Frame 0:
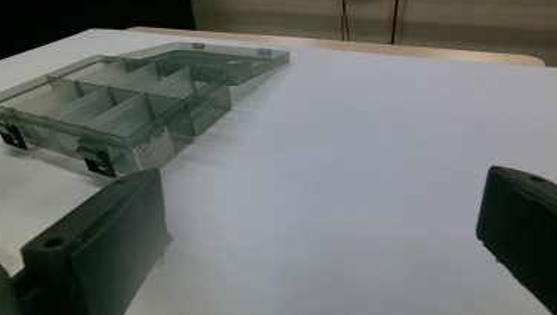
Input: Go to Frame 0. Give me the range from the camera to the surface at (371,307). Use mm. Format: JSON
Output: {"answer_mm": 158}
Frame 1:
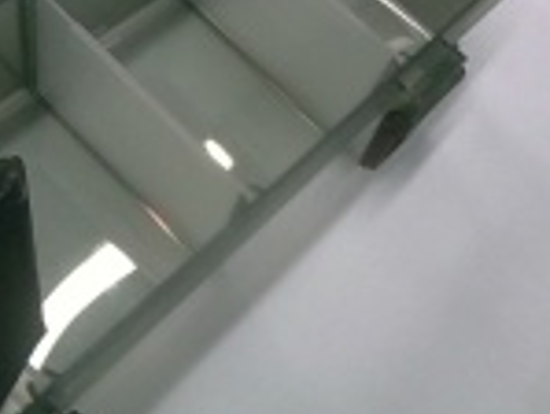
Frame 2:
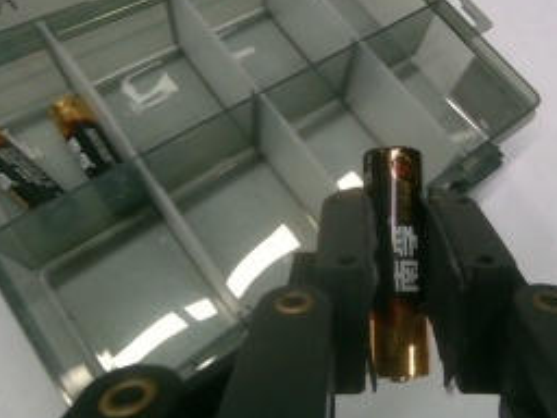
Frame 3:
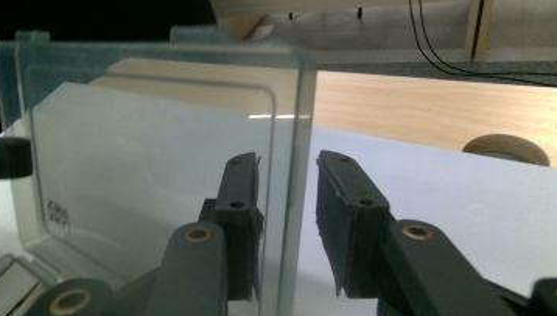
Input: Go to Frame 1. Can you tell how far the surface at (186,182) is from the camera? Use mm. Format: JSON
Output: {"answer_mm": 164}
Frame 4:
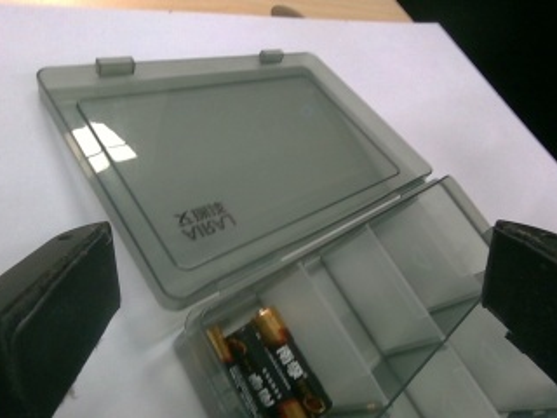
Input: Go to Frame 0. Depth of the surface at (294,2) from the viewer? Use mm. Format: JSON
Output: {"answer_mm": 1544}
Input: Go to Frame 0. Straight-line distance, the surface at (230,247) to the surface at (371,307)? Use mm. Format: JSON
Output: {"answer_mm": 87}
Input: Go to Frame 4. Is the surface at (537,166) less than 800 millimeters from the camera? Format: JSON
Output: {"answer": true}
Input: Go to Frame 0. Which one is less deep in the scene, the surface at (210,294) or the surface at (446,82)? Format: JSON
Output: {"answer": "surface at (210,294)"}
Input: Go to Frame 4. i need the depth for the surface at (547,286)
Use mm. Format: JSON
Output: {"answer_mm": 71}
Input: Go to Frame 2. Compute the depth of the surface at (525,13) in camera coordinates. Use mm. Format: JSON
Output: {"answer_mm": 254}
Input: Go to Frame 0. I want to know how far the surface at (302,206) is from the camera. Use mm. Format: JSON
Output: {"answer_mm": 218}
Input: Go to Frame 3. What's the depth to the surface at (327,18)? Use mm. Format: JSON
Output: {"answer_mm": 1916}
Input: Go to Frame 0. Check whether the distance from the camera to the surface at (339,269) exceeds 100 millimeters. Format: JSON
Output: {"answer": true}
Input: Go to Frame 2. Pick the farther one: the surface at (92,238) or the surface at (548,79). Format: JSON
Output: {"answer": "surface at (548,79)"}
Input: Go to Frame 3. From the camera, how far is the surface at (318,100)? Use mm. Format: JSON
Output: {"answer_mm": 339}
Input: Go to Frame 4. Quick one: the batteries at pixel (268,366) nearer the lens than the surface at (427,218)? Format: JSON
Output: {"answer": true}
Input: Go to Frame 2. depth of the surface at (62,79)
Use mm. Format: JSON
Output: {"answer_mm": 213}
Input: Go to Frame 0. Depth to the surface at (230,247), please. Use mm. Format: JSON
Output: {"answer_mm": 197}
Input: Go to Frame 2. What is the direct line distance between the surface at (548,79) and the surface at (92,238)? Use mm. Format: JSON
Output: {"answer_mm": 238}
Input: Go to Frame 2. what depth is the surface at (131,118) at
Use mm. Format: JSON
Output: {"answer_mm": 210}
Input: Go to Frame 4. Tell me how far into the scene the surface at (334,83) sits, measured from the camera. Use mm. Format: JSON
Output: {"answer_mm": 313}
